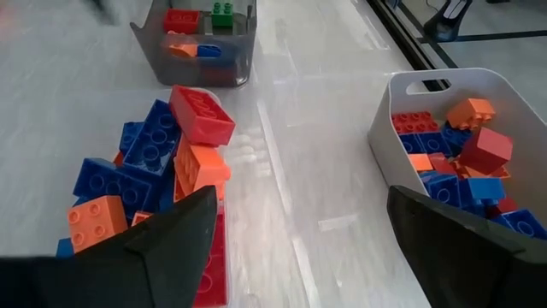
In a y-up frame laid over the photo, is the y component of the offset vector from the blue block at pixel (149, 157) toward the orange block at pixel (97, 222) negative or positive? Return JSON.
Answer:
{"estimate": "negative"}
If someone blew on the red block at pixel (487, 151) from the side facing the middle of the photo, which way would it drift in the image, left or right? Return JSON.
Answer:
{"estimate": "right"}
Someone directly behind the camera, looking where it looks, wants to face the red block at pixel (487, 151). Should they turn right or left? Return JSON.
Answer:
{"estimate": "right"}
